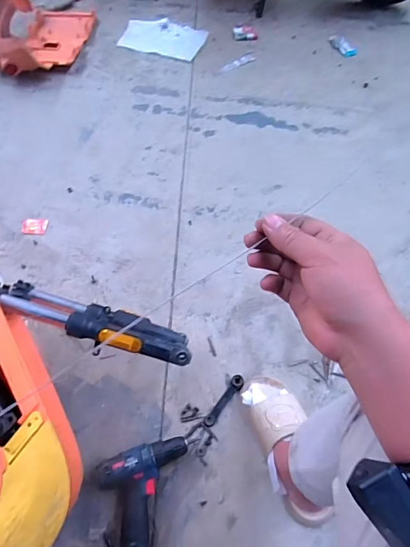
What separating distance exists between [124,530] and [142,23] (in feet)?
6.184

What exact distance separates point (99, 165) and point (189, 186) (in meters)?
0.306

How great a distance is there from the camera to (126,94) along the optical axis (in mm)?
1440

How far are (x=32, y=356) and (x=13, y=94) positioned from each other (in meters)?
1.129

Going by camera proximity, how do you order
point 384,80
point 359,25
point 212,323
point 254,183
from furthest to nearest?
point 359,25, point 384,80, point 254,183, point 212,323

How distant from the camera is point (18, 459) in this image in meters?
0.518

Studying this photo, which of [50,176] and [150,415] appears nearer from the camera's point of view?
[150,415]

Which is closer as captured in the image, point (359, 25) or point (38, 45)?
point (38, 45)

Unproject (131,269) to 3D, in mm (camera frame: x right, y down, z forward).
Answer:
(-201, -10, 1035)

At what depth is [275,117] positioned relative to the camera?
1.386 meters

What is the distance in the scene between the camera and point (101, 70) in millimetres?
1502

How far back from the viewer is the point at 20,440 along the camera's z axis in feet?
1.765

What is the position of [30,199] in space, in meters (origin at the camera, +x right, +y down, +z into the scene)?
(-0.529, -0.224, 1.156)

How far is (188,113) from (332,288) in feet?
4.191

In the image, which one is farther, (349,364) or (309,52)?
(309,52)

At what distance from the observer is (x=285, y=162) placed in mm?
1252

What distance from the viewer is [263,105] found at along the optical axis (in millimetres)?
1426

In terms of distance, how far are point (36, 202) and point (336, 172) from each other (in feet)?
3.155

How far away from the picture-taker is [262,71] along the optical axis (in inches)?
60.92

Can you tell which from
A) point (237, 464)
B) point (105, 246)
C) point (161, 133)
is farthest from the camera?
point (161, 133)

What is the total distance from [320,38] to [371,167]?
2.701 feet

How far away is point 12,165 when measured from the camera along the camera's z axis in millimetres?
1227

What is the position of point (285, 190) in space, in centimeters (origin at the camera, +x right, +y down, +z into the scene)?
(24.9, -25.9, 118.5)
